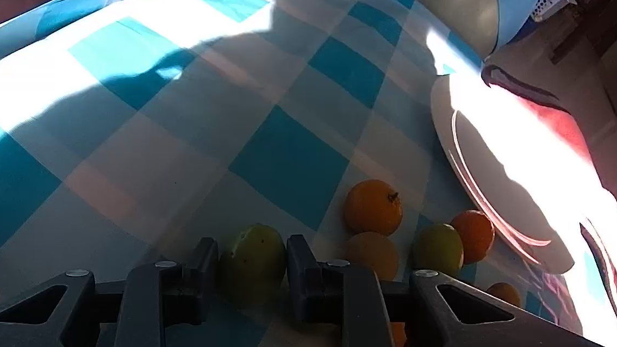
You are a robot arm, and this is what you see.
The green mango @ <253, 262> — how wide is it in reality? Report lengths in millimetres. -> 32 mm
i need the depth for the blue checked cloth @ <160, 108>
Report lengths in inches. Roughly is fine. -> 8 in
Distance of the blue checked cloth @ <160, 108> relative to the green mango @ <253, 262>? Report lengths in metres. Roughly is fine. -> 0.10 m
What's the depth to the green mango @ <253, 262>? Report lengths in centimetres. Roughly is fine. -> 14 cm
